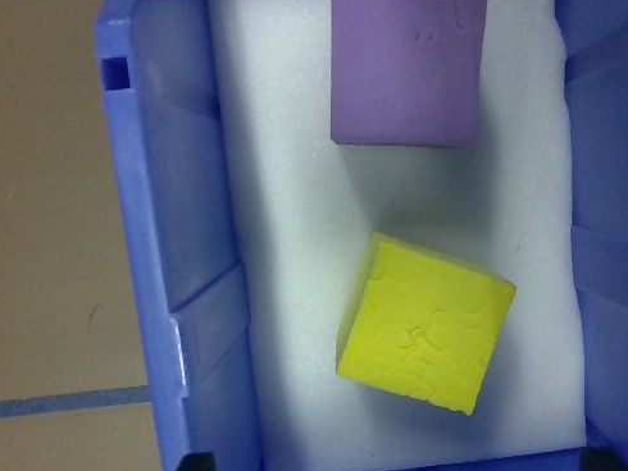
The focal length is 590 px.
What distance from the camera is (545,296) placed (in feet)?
0.960

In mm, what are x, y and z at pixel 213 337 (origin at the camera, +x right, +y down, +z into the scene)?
(-40, 41, 241)

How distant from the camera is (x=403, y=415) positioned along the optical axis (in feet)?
0.986

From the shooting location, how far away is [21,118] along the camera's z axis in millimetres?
337

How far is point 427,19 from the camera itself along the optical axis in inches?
8.94

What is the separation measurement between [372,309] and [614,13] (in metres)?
0.153

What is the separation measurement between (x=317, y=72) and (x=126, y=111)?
119 mm

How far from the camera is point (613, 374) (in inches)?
10.30

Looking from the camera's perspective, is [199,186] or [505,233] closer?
[199,186]

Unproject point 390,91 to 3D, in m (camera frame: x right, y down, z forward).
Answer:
(0.030, -0.056, 0.230)

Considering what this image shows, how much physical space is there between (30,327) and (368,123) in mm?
239

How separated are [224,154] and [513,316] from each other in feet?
0.543

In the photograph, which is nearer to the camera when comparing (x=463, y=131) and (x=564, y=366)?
(x=463, y=131)

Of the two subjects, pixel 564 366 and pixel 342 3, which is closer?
pixel 342 3

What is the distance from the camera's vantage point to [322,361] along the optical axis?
300 millimetres

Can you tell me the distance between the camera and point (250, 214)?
0.970 feet

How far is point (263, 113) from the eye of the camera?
0.292 m

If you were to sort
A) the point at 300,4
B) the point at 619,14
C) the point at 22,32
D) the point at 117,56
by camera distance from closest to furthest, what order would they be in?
1. the point at 117,56
2. the point at 619,14
3. the point at 300,4
4. the point at 22,32

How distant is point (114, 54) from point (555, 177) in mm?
207

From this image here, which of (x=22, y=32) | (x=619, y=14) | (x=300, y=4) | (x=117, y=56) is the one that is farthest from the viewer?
(x=22, y=32)

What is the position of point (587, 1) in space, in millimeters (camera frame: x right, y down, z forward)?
(118, -101, 253)

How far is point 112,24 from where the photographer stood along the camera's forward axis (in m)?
0.193

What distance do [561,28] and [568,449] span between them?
21.5cm
